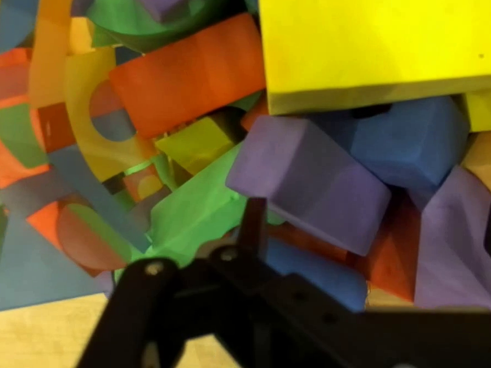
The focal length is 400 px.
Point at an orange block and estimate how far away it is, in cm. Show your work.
Position in the image: (202, 72)
Opposite edges: (177, 41), (209, 111)
Apparent span = sqrt((209 - 177)^2 + (111 - 41)^2) = 77 px
Actual span ≈ 3.6 cm
Distance from the camera = focal length * actual span / apparent span = 400 * 3.6 / 77 = 18.7 cm
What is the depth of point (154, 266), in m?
0.104
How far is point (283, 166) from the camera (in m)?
0.166
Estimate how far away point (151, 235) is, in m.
0.221
